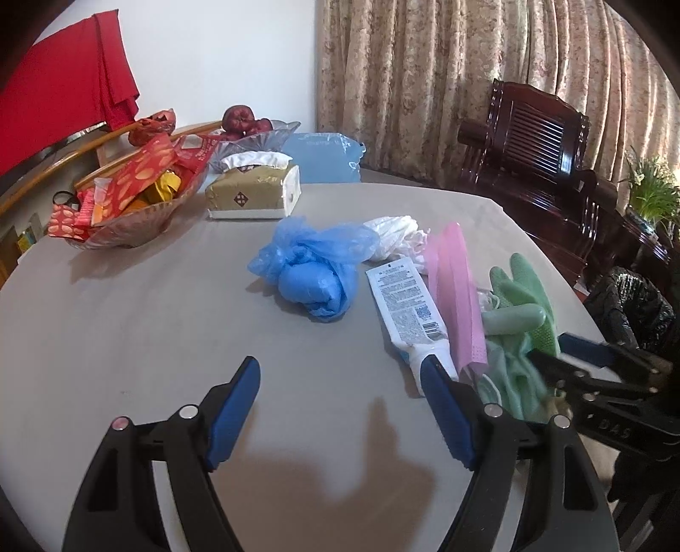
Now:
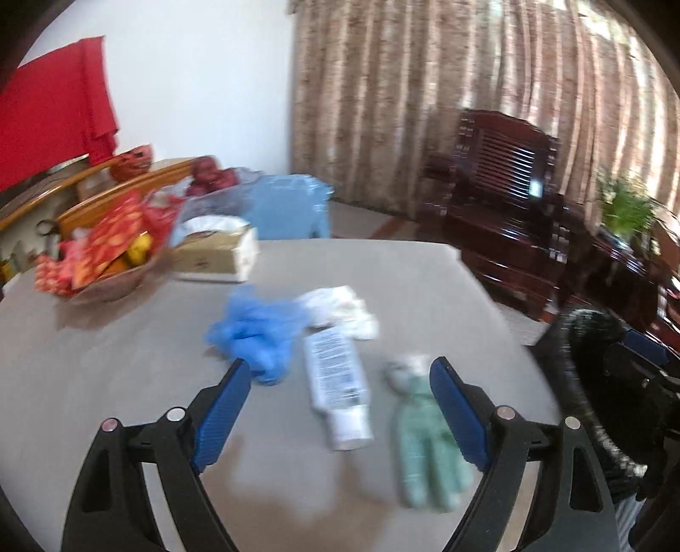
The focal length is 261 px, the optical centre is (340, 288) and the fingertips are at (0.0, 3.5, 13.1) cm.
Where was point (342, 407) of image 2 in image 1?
[425, 342]
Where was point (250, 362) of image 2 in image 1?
[310, 292]
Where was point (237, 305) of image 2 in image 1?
[288, 230]
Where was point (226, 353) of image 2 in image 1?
[276, 283]
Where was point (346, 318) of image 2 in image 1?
[410, 250]
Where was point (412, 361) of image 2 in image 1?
[487, 296]
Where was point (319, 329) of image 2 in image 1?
[380, 263]
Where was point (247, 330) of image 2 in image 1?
[304, 255]
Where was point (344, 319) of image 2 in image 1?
[407, 251]
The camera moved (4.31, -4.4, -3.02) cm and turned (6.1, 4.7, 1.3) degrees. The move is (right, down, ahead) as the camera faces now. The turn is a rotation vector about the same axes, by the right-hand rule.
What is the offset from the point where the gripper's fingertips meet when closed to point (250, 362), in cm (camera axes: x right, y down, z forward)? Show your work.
Same point in image 1: (310, 292)
Lens distortion: too large to triangulate
Depth by eye ~ 21.9 cm
Right of the camera ~ -8.2 cm
Down from the camera ~ 6.7 cm
From the fingertips = (right, down, depth) - fingertips = (-8.2, 6.7, 21.9) - (0.0, 3.5, 13.1) = (-8.2, 3.2, 8.8) cm
Between the fingers? no
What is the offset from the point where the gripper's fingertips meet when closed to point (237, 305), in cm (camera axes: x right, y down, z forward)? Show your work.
Same point in image 1: (288, 230)
Lens distortion: small
Without the rotation = (288, 230) rotated by (-6.1, -4.7, -1.3) degrees = (265, 259)
Parallax in y = 259 - 305 = -46 px
Pixels from centre = 259 - 288 = -29 px
Depth = (focal length * move down - pixels from centre * move ahead) / parallax = (261 * (-4.4) - (-29) * (-3.02)) / (-46) = (-1148.4 - 87.58) / (-46) = -1235.98 / (-46) = 26.9 cm
Right of the camera ~ -11.3 cm
Down from the camera ~ 1.8 cm
From the fingertips = (right, down, depth) - fingertips = (-11.3, 1.8, 26.9) - (0.0, 3.5, 13.1) = (-11.3, -1.7, 13.8) cm
Between the fingers? no
